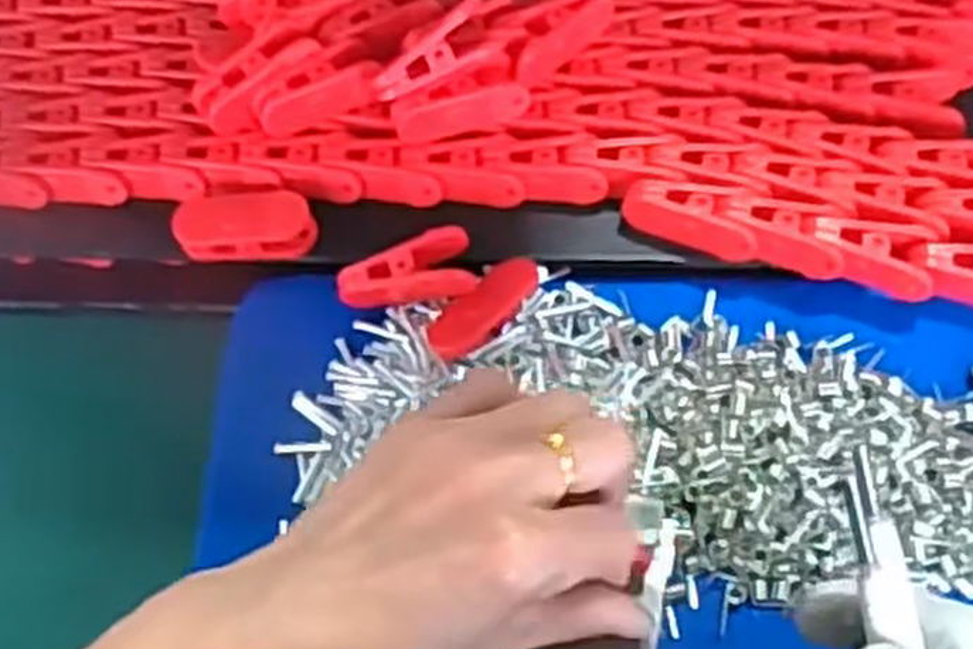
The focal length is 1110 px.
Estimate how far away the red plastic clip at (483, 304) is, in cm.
39.4
